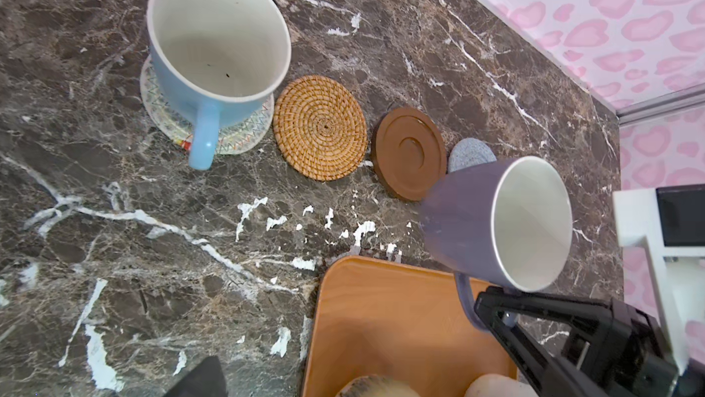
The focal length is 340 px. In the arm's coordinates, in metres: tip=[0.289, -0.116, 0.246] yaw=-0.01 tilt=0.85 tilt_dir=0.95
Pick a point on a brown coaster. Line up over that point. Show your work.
Brown coaster: pixel (408, 142)
Going straight down, the gripper lands at: (223, 298)
Offset right in the image ≈ 0.194 m
Offset up in the image ≈ 0.161 m
Image right, in the arm's axes = (cos(yaw), sin(yaw)) = (cos(-0.01), sin(-0.01)) = (1.000, -0.010)
Image up, in the arm's axes = (-sin(yaw), cos(yaw)) = (0.010, 1.000)
Move = offset right × image right + offset up × image up = 0.194 × (1.000, -0.010) + 0.161 × (0.010, 1.000) = (0.196, 0.159) m
Target = tip + move = (0.289, -0.116) + (0.196, 0.159) = (0.485, 0.043) m
Distance to move = √(0.196² + 0.159²) = 0.252 m
Lined up before the move (within 0.02 m)? 0.252 ≥ 0.02, so no
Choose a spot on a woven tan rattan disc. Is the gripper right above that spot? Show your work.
Woven tan rattan disc: pixel (319, 115)
Going straight down, the gripper lands at: (223, 298)
Offset right in the image ≈ 0.076 m
Offset up in the image ≈ 0.169 m
Image right, in the arm's axes = (cos(yaw), sin(yaw)) = (cos(-0.01), sin(-0.01)) = (1.000, -0.010)
Image up, in the arm's axes = (-sin(yaw), cos(yaw)) = (0.010, 1.000)
Move = offset right × image right + offset up × image up = 0.076 × (1.000, -0.010) + 0.169 × (0.010, 1.000) = (0.078, 0.168) m
Target = tip + move = (0.289, -0.116) + (0.078, 0.168) = (0.367, 0.052) m
Distance to move = √(0.078² + 0.168²) = 0.185 m
Lined up (within 0.02 m)? 0.185 ≥ 0.02, so no
